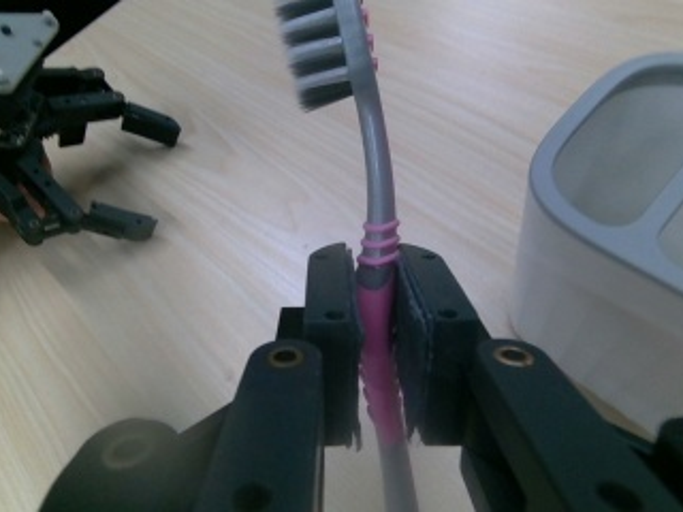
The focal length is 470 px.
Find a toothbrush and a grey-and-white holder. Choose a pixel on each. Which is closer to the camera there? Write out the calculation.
Toothbrush: pixel (323, 24), depth ~ 9.2 cm
Grey-and-white holder: pixel (649, 289), depth ~ 11.7 cm
Compare the depths: 9.2 < 11.7
Answer: toothbrush
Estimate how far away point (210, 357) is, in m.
0.259
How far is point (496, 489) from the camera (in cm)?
6.7
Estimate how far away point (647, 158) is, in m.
0.171
